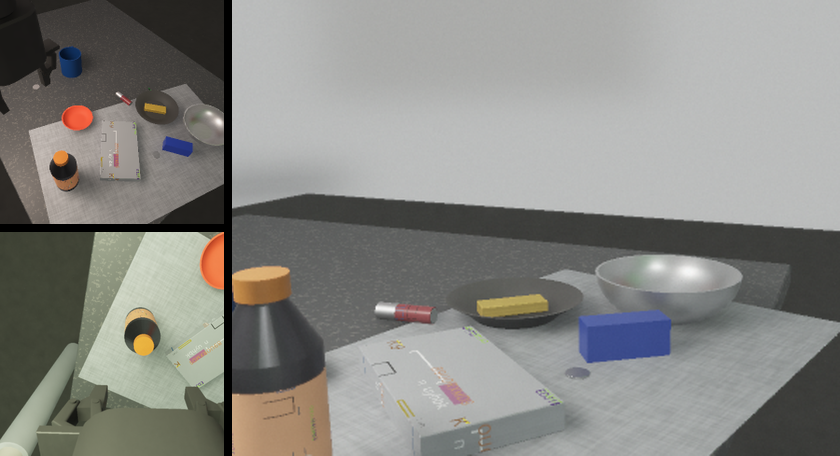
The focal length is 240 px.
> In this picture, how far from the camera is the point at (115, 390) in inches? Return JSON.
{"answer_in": 21.5}
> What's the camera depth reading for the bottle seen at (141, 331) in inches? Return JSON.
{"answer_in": 14.5}
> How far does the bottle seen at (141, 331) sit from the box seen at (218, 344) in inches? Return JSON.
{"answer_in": 7.7}
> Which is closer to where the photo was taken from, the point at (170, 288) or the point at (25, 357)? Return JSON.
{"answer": "point at (170, 288)"}
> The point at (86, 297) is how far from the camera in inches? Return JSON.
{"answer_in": 18.9}
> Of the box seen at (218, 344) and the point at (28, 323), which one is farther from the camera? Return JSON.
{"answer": "point at (28, 323)"}
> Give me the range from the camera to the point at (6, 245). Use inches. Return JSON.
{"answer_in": 45.5}
